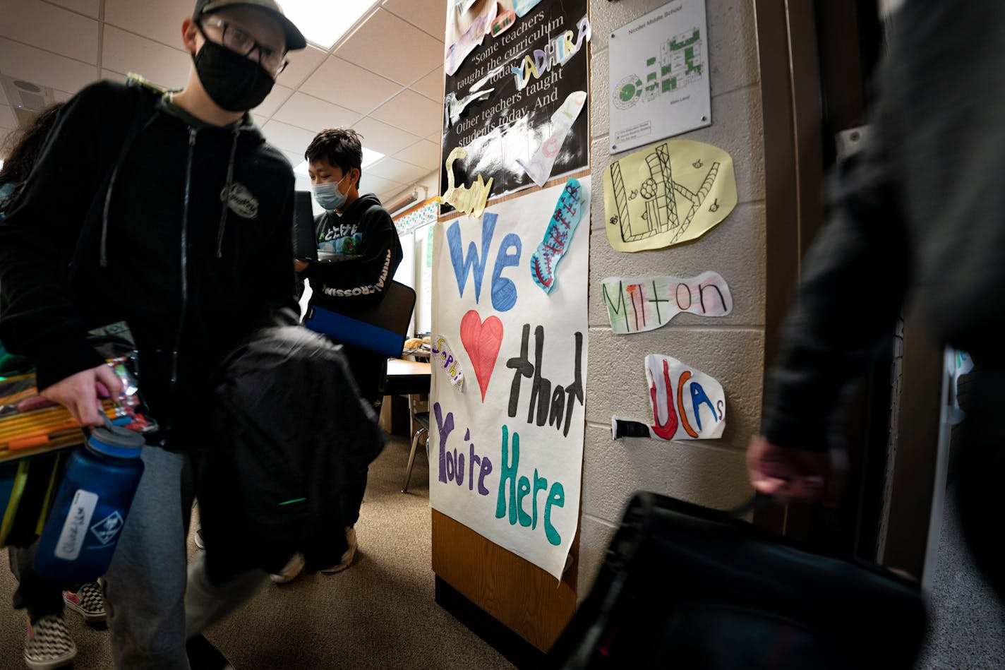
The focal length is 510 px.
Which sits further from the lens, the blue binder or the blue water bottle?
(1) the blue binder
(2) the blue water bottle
(1)
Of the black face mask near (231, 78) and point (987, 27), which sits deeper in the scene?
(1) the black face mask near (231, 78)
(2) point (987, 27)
(1)
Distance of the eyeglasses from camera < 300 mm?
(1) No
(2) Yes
(1)
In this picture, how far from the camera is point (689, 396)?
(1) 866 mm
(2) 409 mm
(1)
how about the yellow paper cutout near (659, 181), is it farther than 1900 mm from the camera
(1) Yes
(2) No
(2)
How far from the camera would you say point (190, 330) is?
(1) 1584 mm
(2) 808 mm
(2)
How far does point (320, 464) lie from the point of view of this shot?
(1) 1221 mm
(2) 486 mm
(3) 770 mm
(3)
